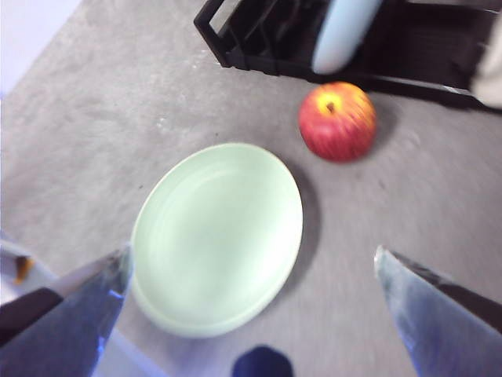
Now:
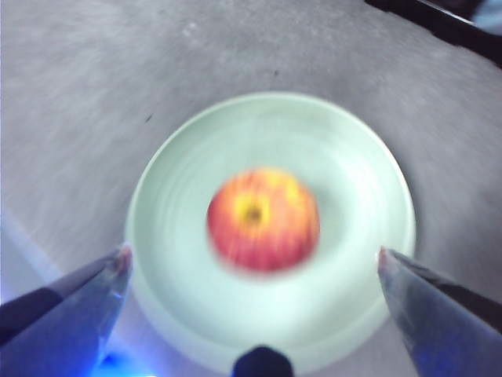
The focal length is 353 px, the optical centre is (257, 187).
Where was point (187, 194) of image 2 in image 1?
[170, 228]
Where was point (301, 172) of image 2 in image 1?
[239, 193]
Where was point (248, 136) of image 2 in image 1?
[203, 179]
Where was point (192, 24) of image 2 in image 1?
[161, 119]
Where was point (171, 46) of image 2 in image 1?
[150, 136]
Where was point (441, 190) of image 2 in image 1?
[328, 180]
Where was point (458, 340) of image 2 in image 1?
on the gripper
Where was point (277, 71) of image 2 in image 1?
[217, 133]
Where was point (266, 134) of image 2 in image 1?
[214, 175]
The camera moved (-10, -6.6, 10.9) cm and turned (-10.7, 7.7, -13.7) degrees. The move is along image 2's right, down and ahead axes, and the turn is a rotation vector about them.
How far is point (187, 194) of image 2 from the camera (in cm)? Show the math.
Same point in image 1: (170, 228)
Lens distortion: small
With the camera's turn undone = (170, 228) rotated by (10.7, -7.7, 13.7) degrees = (118, 134)
Parallax in x = 118 − 187 = -69 px
Pixels from centre = 118 − 257 = -139 px
Depth = (focal length × move right − pixels from centre × move ahead) ÷ parallax = (353 × (-10) − (-139) × 10.9) ÷ (-69) = (-3530 − (-1515.1)) ÷ (-69) = -2014.9 ÷ (-69) = 29.2 cm
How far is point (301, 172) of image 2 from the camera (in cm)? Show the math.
Same point in image 1: (239, 193)
Lens distortion: small
With the camera's turn undone = (239, 193) rotated by (10.7, -7.7, 13.7) degrees = (198, 116)
Parallax in x = 198 − 301 = -103 px
Pixels from centre = 198 − 257 = -59 px
Depth = (focal length × move right − pixels from centre × move ahead) ÷ parallax = (353 × (-10) − (-59) × 10.9) ÷ (-103) = (-3530 − (-643.1)) ÷ (-103) = -2886.9 ÷ (-103) = 28.0 cm
